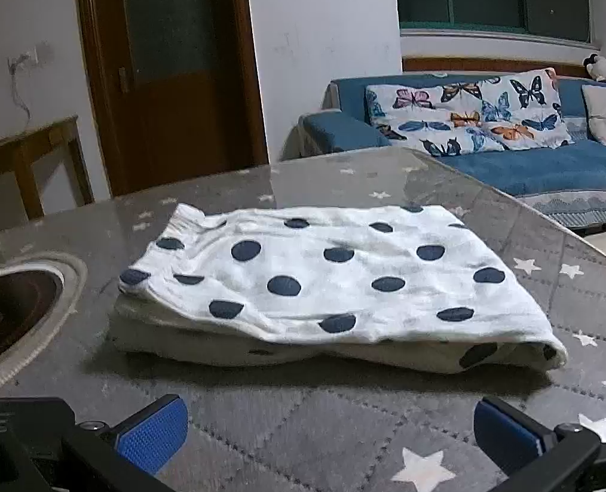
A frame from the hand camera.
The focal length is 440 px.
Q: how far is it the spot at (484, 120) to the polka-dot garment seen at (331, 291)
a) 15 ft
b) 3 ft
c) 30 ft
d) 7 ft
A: d
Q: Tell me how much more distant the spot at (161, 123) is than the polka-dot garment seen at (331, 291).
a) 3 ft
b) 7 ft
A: b
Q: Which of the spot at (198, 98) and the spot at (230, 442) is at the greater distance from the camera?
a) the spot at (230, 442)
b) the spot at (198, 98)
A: b
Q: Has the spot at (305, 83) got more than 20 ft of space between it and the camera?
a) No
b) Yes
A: a
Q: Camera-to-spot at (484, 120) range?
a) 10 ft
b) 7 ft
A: b
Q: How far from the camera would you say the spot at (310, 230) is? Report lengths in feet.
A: 1 ft
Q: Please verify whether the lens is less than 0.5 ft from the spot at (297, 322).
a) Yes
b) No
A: b
